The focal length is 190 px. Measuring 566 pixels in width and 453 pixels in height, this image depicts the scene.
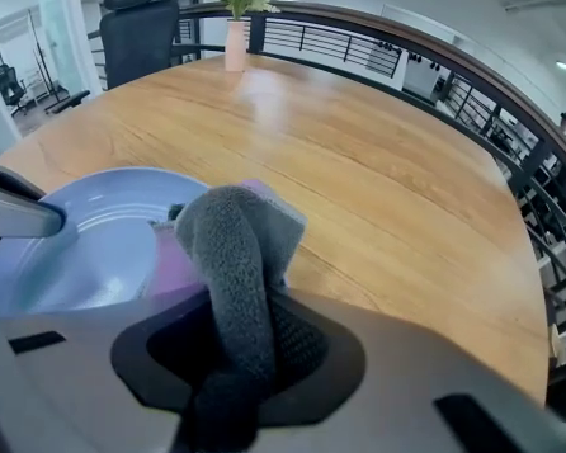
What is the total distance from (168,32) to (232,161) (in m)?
0.991

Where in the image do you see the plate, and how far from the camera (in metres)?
(89, 244), 0.111 metres

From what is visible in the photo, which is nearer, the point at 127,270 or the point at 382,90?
the point at 127,270

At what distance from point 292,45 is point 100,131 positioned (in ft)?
19.900

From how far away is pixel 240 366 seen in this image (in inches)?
3.33

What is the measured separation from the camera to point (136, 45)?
50.2cm

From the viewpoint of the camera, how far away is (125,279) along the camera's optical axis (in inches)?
4.37

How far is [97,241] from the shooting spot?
0.114 m

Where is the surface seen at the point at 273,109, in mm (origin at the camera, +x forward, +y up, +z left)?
(286, 196, 11)

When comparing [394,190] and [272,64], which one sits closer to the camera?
[394,190]

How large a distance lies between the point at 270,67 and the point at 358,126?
0.360m

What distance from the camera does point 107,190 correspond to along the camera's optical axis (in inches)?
4.75

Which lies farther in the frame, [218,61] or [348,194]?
[218,61]

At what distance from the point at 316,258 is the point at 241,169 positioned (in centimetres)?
11.8

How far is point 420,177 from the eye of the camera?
25.9 centimetres

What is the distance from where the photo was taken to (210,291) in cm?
8.6

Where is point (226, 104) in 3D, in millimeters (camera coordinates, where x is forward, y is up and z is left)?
(273, 207, 92)

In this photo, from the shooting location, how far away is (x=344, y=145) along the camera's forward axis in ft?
0.857
